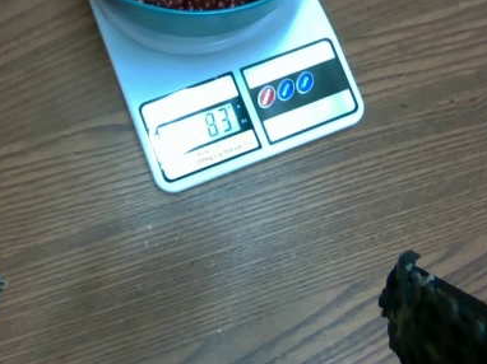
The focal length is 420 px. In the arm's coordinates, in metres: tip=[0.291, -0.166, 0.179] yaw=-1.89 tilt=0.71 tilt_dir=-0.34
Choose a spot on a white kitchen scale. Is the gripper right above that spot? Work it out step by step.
White kitchen scale: at (242, 93)
Going straight down, the gripper lands at: (187, 258)
Gap right in the image: about 0.035 m
Gap up in the image: about 0.108 m
Image right, in the arm's axes = (cos(yaw), sin(yaw)) = (cos(-1.89), sin(-1.89)) = (-0.314, -0.949)
Image up, in the arm's axes = (-sin(yaw), cos(yaw)) = (0.949, -0.314)
Move = gap right * image right + gap up * image up = 0.035 * (-0.314, -0.949) + 0.108 * (0.949, -0.314) = (0.092, -0.067) m
Target = tip + move = (0.291, -0.166) + (0.092, -0.067) = (0.383, -0.233) m
Distance to move = sqrt(0.092^2 + (-0.067)^2) = 0.114 m
Lined up (within 0.02 m)? 0.114 >= 0.02, so no
